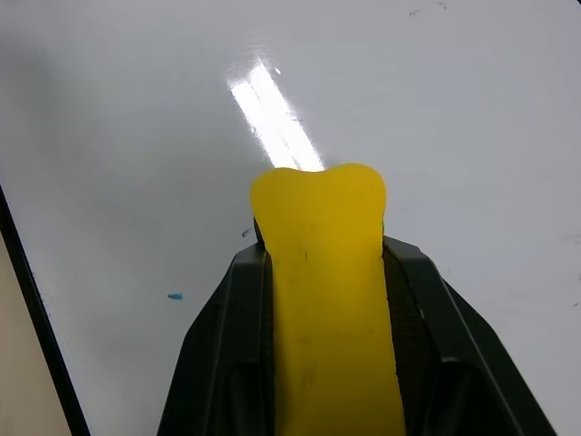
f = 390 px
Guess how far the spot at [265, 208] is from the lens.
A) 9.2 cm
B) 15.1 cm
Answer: A
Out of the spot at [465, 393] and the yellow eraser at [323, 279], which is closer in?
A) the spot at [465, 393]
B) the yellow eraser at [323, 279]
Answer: A
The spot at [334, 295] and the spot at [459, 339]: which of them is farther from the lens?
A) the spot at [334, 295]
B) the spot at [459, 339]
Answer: A
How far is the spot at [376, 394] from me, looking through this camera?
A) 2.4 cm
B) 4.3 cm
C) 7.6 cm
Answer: C
